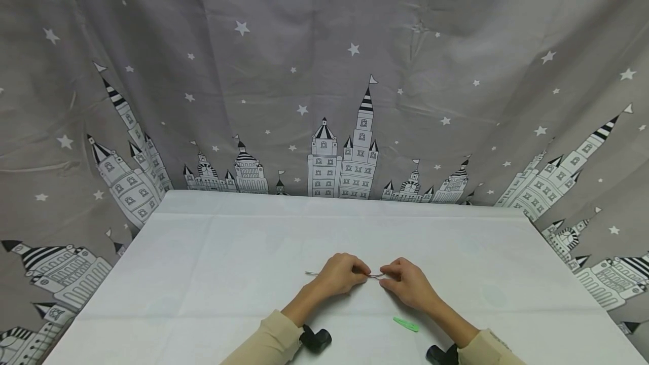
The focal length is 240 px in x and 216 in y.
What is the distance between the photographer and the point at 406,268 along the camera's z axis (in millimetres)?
473

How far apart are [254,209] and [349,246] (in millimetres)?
269

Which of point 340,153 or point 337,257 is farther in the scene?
point 340,153

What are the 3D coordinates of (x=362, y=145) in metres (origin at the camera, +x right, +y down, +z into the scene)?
(0.073, -0.108, 0.645)

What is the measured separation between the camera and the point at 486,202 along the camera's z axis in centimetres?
74.4

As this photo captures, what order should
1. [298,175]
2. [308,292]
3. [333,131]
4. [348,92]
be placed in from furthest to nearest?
[298,175] > [333,131] > [348,92] > [308,292]

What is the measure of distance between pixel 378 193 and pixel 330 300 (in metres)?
0.37

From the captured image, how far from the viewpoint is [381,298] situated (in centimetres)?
49.0

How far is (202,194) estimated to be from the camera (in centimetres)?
67.0

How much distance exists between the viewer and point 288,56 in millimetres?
499

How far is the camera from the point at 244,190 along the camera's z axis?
0.72 meters

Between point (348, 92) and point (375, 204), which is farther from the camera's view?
point (375, 204)

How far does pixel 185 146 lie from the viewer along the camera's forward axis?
0.64 metres

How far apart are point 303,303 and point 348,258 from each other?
0.388 feet

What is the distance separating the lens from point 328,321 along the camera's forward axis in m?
0.44

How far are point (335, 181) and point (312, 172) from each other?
0.08 meters

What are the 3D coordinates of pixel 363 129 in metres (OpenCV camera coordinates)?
(0.071, -0.149, 0.617)

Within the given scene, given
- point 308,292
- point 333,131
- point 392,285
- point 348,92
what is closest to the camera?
point 308,292

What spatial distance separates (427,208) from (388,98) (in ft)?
1.12

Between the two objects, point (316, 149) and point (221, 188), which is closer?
point (316, 149)

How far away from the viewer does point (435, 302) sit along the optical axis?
0.41 metres

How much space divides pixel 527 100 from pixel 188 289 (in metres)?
0.81

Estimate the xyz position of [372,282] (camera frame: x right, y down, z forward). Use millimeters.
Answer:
(78, 232, 512)
